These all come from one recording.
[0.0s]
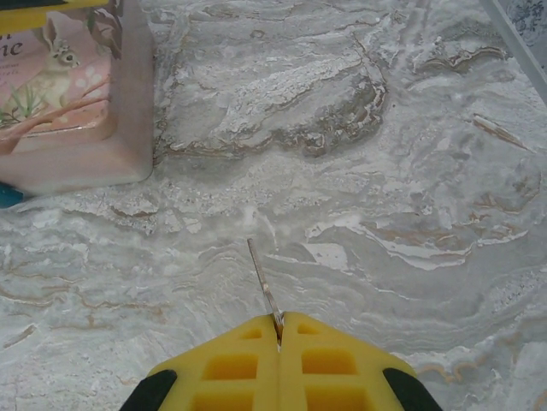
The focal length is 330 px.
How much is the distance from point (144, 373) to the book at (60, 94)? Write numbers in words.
Twenty centimetres
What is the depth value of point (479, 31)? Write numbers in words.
Thirty-three centimetres
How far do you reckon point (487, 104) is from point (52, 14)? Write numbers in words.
Thirty-six centimetres
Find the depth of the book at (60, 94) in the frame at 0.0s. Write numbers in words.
Twenty-one centimetres
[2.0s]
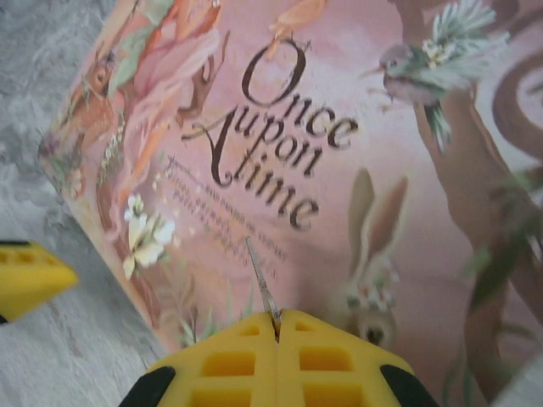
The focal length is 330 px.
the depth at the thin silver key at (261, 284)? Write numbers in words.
Eleven centimetres
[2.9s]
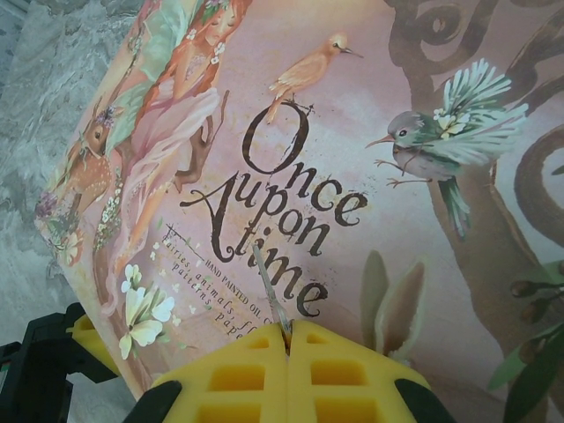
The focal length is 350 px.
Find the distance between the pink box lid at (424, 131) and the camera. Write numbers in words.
Nine centimetres
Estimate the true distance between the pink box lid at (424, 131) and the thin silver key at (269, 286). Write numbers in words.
Six centimetres
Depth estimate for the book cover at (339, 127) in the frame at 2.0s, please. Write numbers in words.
Ten centimetres
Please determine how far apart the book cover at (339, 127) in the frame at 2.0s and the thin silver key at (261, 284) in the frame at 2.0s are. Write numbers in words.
Six centimetres
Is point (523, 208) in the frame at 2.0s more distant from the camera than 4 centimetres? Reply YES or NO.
YES
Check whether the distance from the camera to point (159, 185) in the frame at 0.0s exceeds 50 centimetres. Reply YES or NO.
NO
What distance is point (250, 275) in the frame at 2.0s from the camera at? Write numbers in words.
Eleven centimetres
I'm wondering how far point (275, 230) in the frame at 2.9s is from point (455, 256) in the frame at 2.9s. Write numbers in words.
Five centimetres
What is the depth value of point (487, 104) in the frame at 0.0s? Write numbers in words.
Thirty centimetres
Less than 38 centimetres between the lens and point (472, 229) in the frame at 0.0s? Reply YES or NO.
YES
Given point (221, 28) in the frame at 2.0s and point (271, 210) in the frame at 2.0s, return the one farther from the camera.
Point (221, 28) in the frame at 2.0s
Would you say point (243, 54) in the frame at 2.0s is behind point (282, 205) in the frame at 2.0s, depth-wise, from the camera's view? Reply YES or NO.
YES
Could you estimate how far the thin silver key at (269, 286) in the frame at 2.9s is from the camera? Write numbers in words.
Eleven centimetres
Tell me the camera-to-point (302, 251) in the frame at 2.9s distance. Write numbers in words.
Ten centimetres
